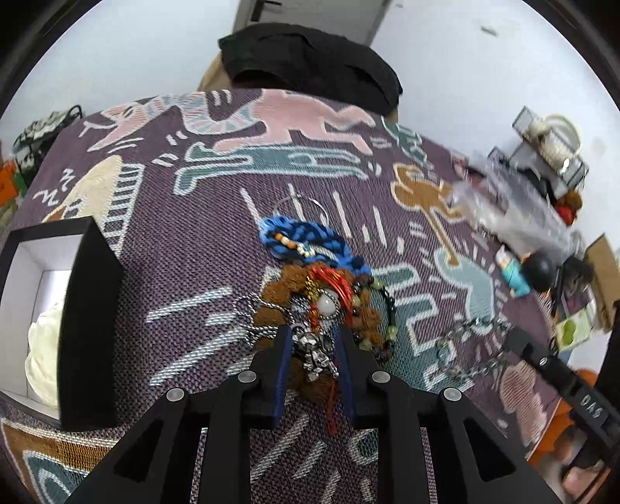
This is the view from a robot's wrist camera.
Of the spot at (296,182) and the black garment seen at (310,66), the one nearer the lens is the spot at (296,182).
The spot at (296,182) and the black garment seen at (310,66) are 425 millimetres apart.
The spot at (303,182) and the spot at (252,311) differ in depth, and the closer of them is the spot at (252,311).
A string stretched from the spot at (462,321) to the spot at (252,311) would measure 202 millimetres.
From where the picture was taken, the spot at (462,321) is about 206 millimetres away.
Seen from the camera, the spot at (207,144) lies at a depth of 237 millimetres.
The spot at (156,162) is at a depth of 203 millimetres.
